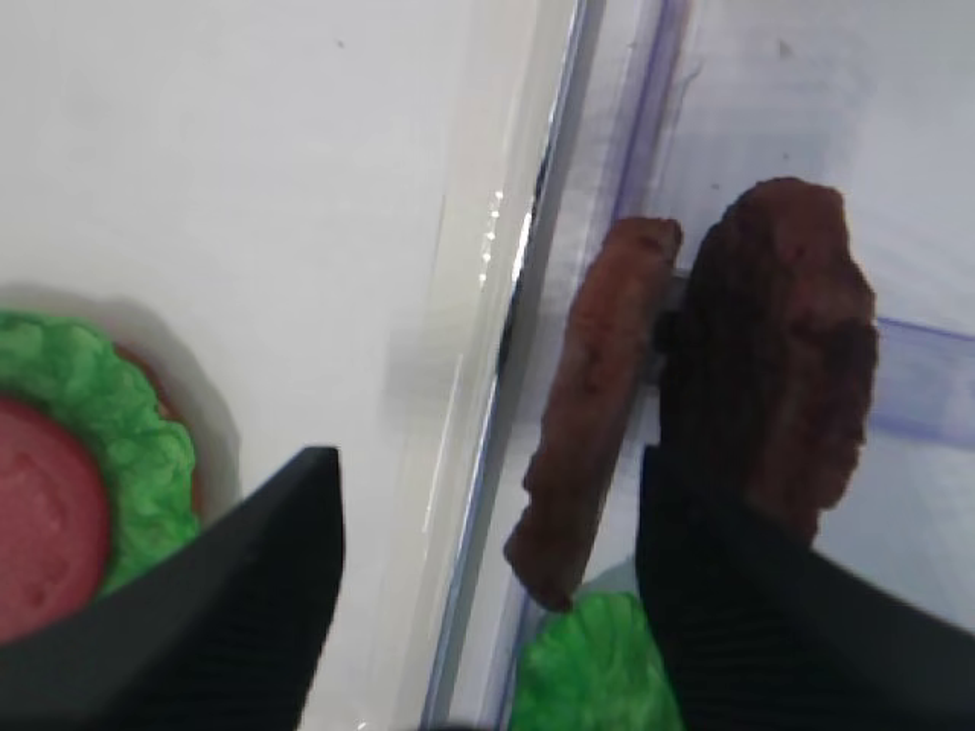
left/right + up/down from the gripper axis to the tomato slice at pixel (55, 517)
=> left 0.117 m and down 0.051 m
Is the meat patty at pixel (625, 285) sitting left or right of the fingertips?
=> right
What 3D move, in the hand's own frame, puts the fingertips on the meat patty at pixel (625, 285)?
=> right 0.027 m, up 0.025 m and forward 0.034 m
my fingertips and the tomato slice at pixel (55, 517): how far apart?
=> 0.145 m
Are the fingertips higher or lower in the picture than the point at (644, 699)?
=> higher
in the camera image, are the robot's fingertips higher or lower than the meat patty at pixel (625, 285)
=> lower
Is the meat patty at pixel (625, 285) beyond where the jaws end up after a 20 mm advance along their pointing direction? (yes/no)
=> yes
